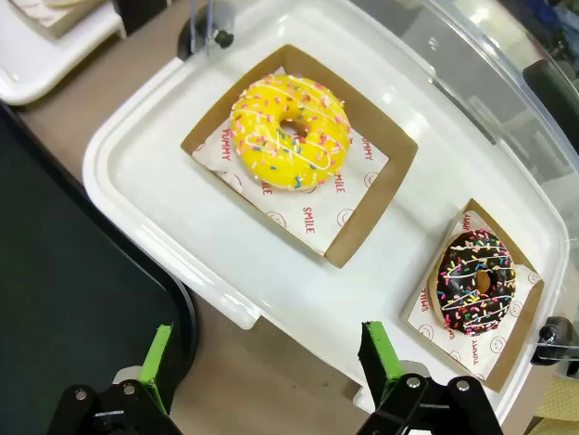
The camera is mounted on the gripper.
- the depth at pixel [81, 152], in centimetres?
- Pixel [81, 152] sits about 23.9 centimetres away.
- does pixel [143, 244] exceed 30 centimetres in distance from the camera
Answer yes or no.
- No.
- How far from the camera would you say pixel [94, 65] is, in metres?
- That's 0.254 metres.
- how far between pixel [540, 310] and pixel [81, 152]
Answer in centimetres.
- They're about 46.8 centimetres apart.
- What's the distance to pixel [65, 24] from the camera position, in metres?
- The depth is 0.238 metres.
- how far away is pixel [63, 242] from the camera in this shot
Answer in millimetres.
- About 222 millimetres from the camera.
